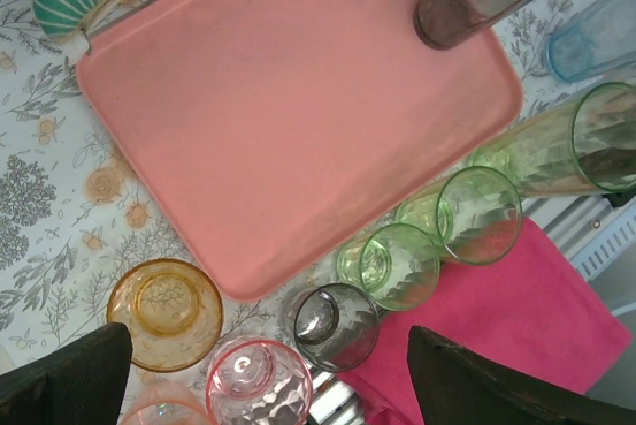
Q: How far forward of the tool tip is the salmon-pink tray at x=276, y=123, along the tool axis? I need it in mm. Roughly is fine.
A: Approximately 303 mm.
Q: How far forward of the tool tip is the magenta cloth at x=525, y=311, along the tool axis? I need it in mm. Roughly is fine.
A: Approximately 182 mm.
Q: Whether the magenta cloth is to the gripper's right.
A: Yes.
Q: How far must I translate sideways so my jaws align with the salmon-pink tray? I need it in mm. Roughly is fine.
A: Right by 7 mm.
